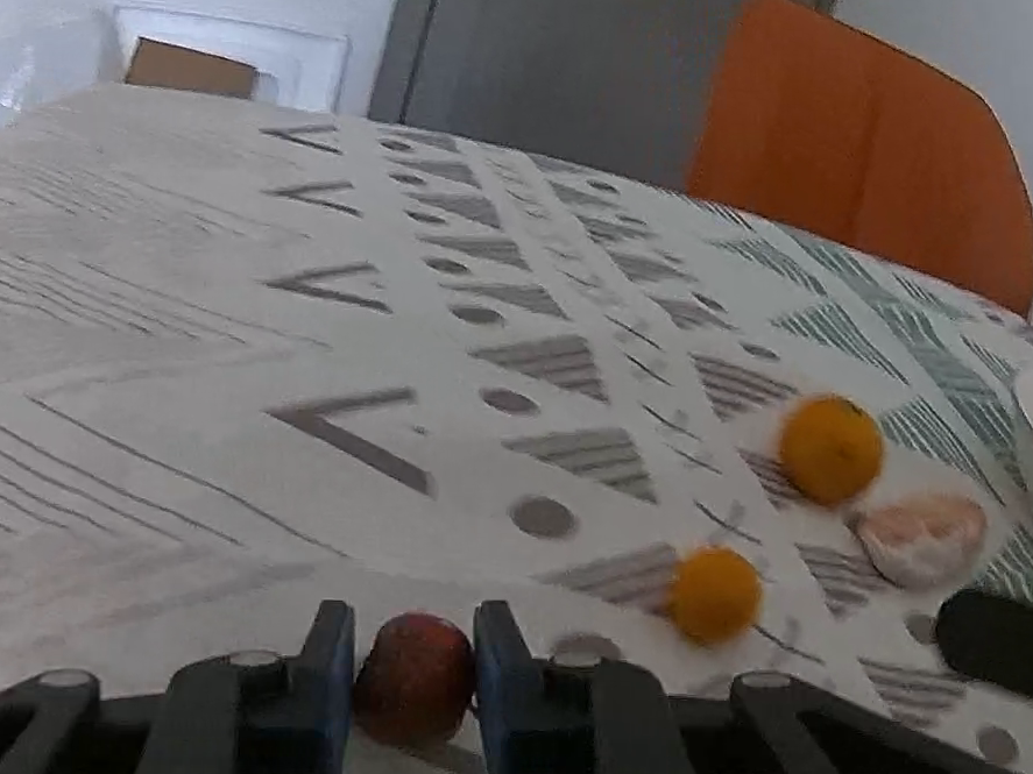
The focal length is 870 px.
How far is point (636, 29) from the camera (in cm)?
156.5
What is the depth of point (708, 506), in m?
0.256
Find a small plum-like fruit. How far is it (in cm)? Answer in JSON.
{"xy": [416, 682], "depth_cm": 12.5}
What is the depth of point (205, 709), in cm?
8.8
